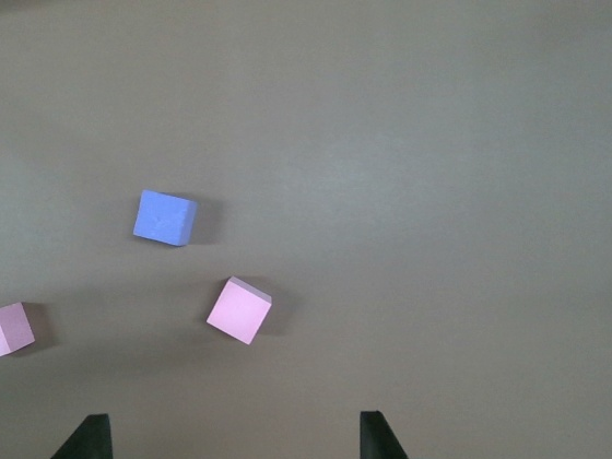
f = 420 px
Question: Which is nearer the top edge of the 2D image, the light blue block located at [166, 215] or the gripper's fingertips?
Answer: the light blue block located at [166, 215]

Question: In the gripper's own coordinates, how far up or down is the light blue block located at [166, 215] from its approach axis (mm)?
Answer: up by 77 millimetres

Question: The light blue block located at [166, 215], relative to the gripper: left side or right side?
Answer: left

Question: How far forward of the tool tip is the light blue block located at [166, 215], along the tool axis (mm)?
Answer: 369 millimetres

